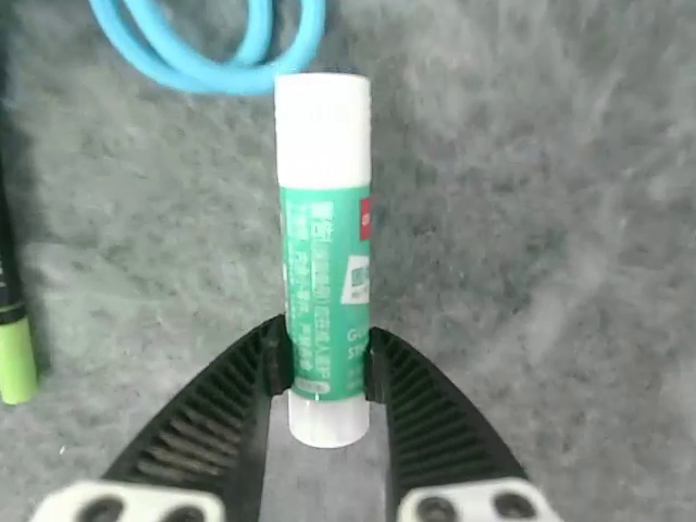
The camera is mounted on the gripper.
Q: Determine the length of the white-and-green glue stick at [323, 218].
[1] 187 millimetres [2] 390 millimetres [3] 43 millimetres [4] 89 millimetres
A: [4] 89 millimetres
Q: More than 9 millimetres wide: is that true of the white-and-green glue stick at [323, 218]?
[1] No [2] Yes
A: [2] Yes
